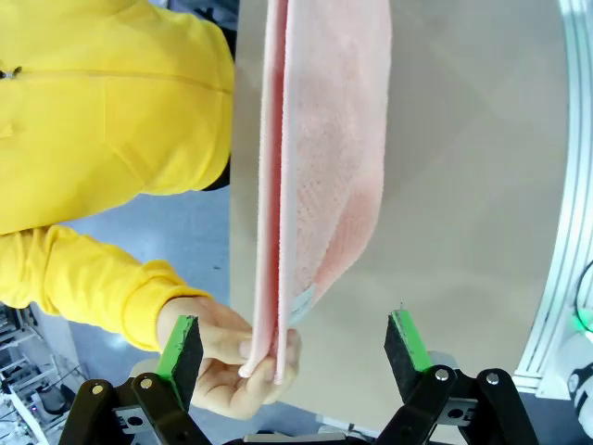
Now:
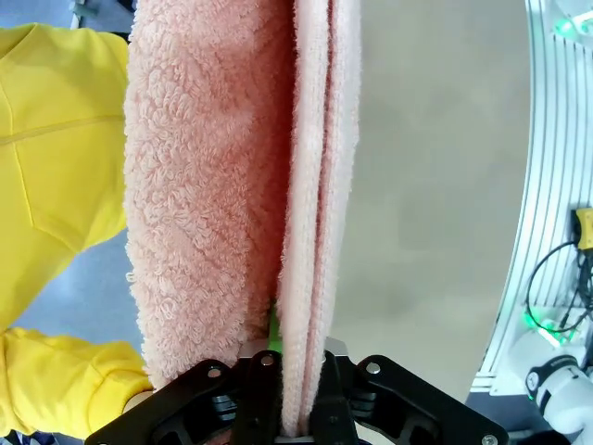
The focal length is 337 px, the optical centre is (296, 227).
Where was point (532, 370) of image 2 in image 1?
[574, 372]
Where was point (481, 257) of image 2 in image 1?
[521, 251]
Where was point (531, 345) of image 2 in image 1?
[576, 348]
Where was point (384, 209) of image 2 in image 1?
[432, 203]
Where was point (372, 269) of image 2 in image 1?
[421, 257]
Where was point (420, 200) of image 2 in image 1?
[463, 196]
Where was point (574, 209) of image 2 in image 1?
out of view
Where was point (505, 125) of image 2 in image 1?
[542, 125]
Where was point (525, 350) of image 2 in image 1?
[571, 353]
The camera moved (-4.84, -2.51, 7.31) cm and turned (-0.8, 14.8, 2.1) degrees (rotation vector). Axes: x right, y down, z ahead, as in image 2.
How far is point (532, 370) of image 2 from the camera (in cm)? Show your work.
Same point in image 1: (574, 372)
Lens distortion: too large to triangulate
Estimated depth ≈ 52.6 cm
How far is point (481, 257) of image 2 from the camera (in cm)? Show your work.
Same point in image 1: (521, 251)
Lens distortion: too large to triangulate
Estimated depth ≈ 46.4 cm
